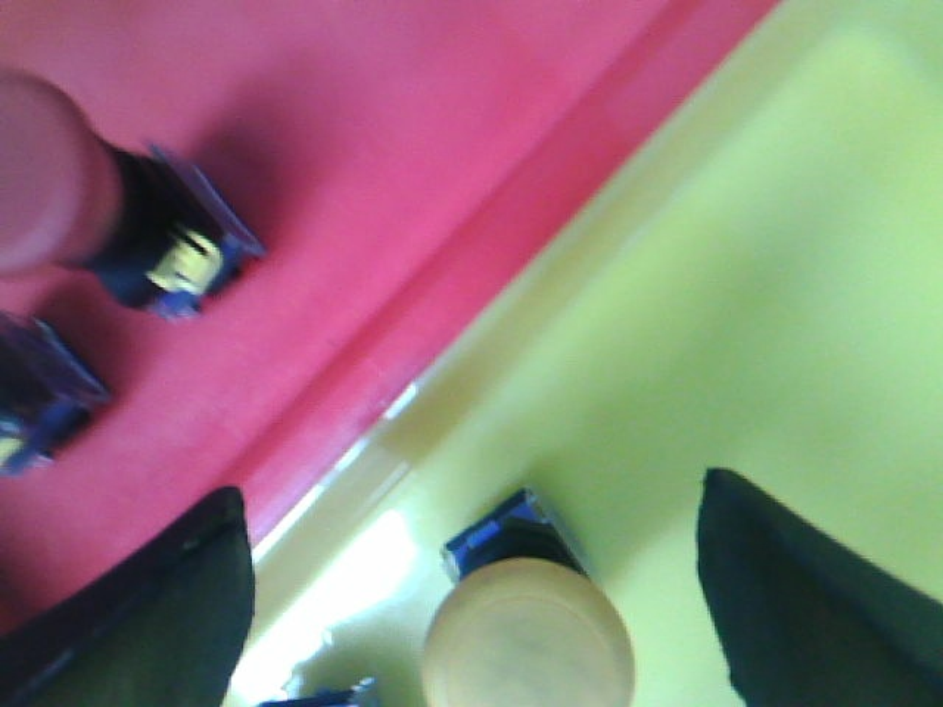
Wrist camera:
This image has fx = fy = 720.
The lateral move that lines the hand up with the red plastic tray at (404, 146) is 0.022m to the left.
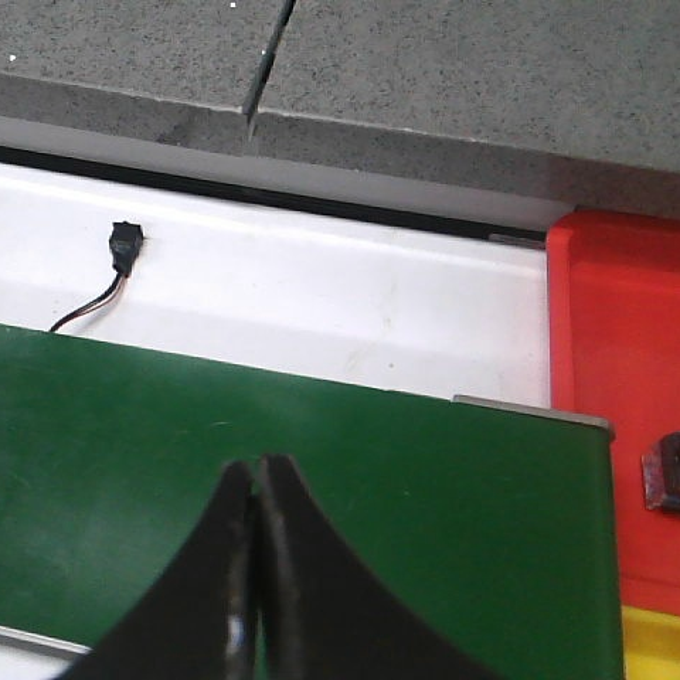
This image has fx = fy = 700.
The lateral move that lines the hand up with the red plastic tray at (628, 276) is 0.252m to the right.
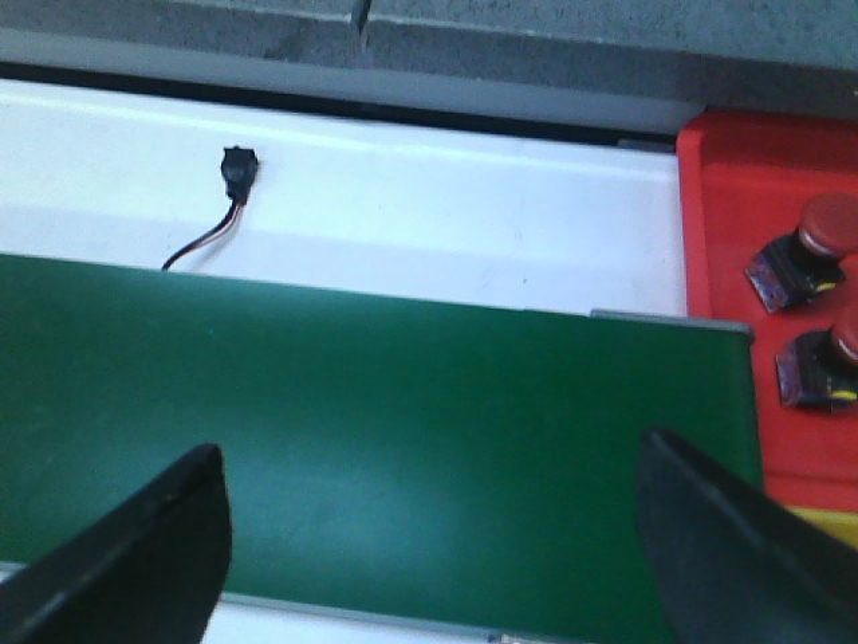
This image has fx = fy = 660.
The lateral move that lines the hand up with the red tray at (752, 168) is 0.211m to the right.
